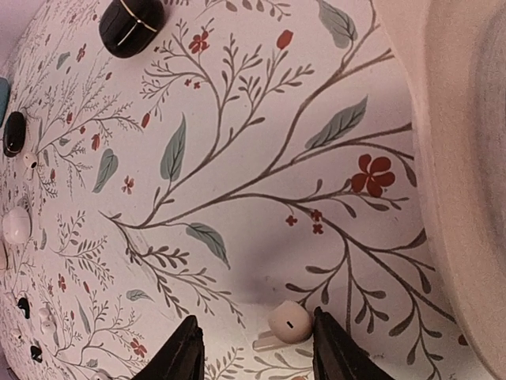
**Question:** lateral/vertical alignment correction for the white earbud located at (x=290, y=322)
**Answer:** It needs 12 mm to the right and 6 mm up.

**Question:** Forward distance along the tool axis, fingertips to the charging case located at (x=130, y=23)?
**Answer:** Something like 88 mm.

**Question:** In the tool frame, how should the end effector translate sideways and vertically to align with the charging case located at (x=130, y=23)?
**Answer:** The sideways and vertical offset from the gripper's axis to the charging case located at (x=130, y=23) is 71 mm to the left and 120 mm up.

